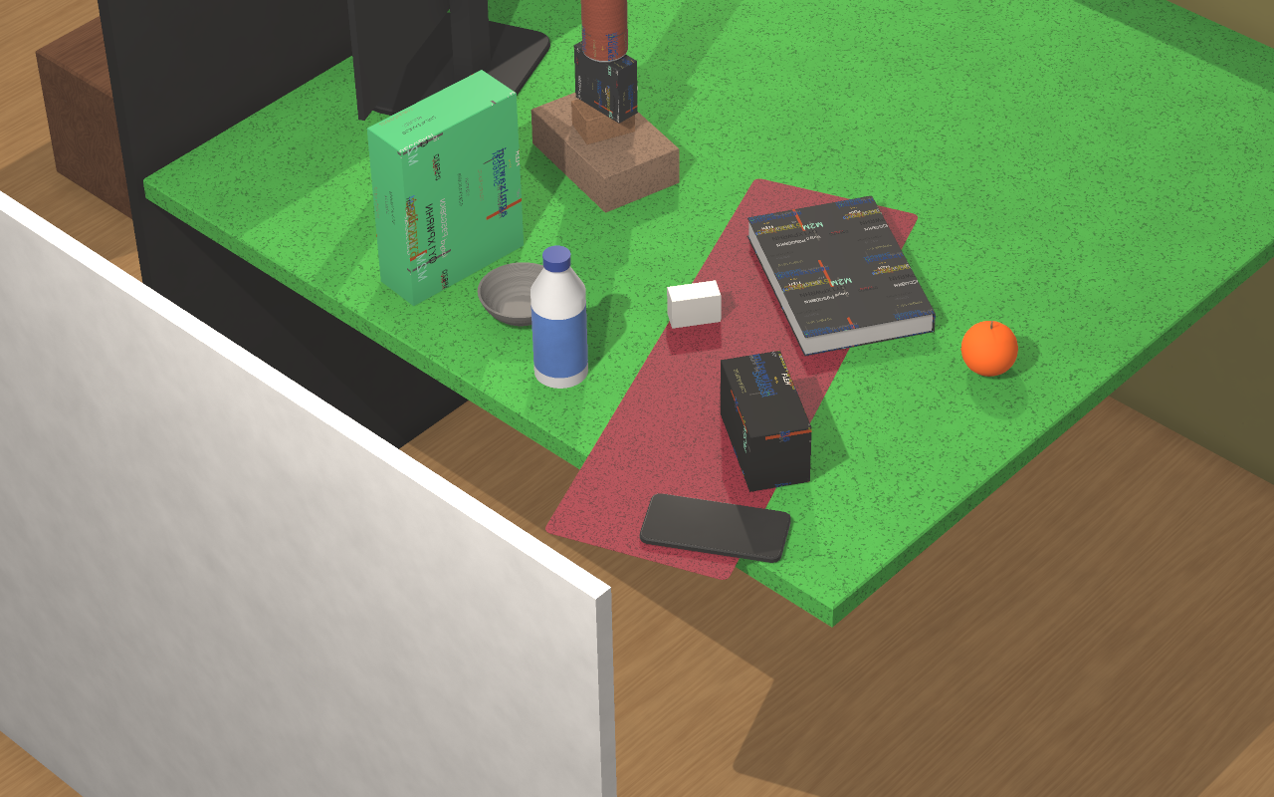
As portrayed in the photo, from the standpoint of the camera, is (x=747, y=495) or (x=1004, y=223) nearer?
(x=747, y=495)

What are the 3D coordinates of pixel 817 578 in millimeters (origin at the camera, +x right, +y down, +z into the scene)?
(184, 183, 3014)

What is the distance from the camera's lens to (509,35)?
3.728 meters

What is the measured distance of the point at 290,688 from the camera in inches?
123.00

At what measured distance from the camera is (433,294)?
11.019ft

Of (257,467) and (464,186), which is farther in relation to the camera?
(464,186)

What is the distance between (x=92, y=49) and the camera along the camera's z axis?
4.514m

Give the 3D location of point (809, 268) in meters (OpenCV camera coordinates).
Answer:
(0.195, -0.147, 3.344)

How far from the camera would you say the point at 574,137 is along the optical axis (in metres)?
3.494

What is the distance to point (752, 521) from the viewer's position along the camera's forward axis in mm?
3065

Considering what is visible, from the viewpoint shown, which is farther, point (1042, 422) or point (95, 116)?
point (95, 116)

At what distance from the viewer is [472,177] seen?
3303 mm

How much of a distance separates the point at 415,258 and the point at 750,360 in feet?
1.369

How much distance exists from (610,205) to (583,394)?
32.4 centimetres

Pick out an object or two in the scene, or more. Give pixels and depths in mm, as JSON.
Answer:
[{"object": "box", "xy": [607, 85], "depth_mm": 3433}, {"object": "monitor", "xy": [439, 56], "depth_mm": 3696}]

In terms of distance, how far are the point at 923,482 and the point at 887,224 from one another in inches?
15.98

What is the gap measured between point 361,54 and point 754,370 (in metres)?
0.612

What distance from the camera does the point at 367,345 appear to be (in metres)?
4.015
